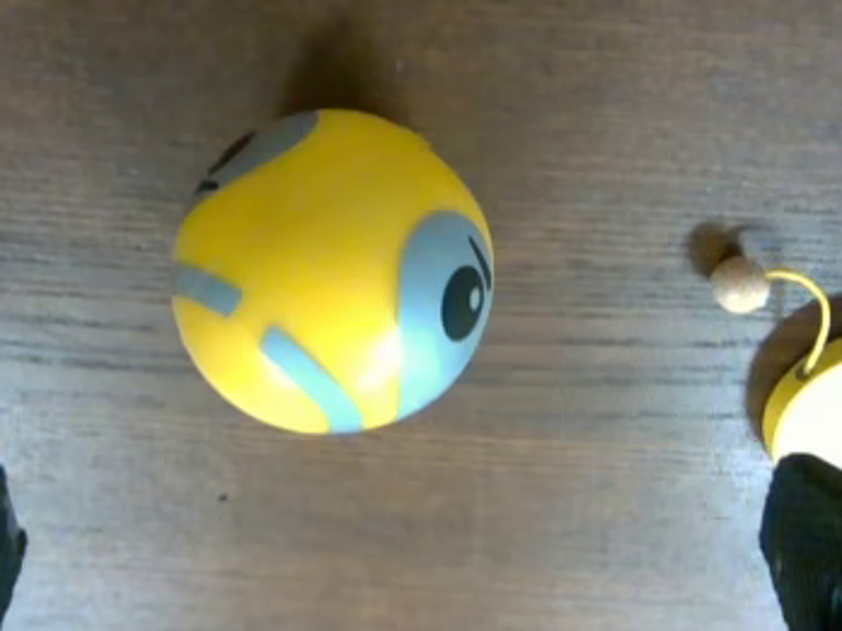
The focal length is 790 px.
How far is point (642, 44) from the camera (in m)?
0.161
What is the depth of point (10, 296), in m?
0.185
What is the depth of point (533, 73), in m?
0.164
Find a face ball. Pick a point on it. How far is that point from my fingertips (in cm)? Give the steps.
Where the fingertips would meet: pixel (391, 499), depth ≈ 9.5 cm
Face ball: pixel (335, 245), depth ≈ 11.9 cm
Forward = object depth - fingertip depth = 11.9 - 9.5 = 2.4 cm
Right of the fingertips ≈ -0.9 cm
Down from the fingertips ≈ -3.0 cm
Distance = √(forward² + right² + down²) = √(2.4² + (-0.9)² + (-3.0)²) = 3.9 cm
